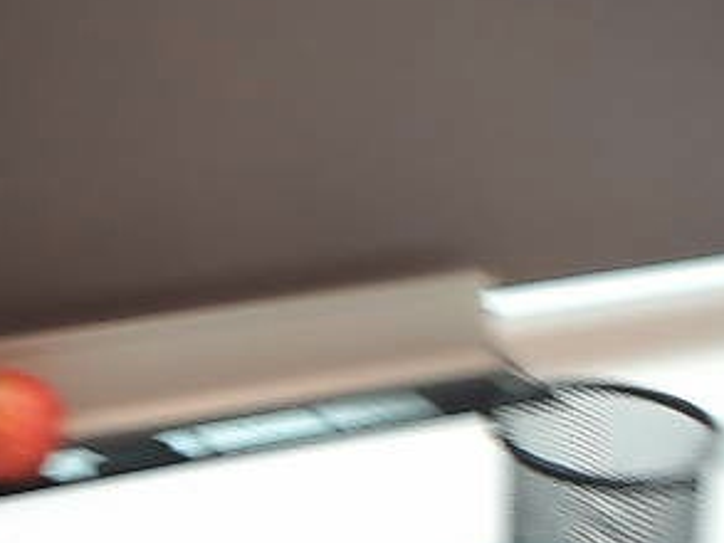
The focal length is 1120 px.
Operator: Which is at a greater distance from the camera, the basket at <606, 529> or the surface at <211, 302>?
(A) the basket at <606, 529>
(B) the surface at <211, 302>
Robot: B
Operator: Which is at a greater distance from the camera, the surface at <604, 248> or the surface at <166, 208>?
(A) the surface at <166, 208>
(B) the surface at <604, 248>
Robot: B
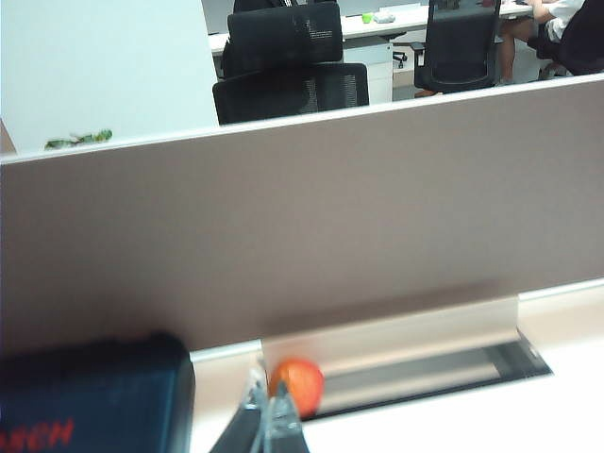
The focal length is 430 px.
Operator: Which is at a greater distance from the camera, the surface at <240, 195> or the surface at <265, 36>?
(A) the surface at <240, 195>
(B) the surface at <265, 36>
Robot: B
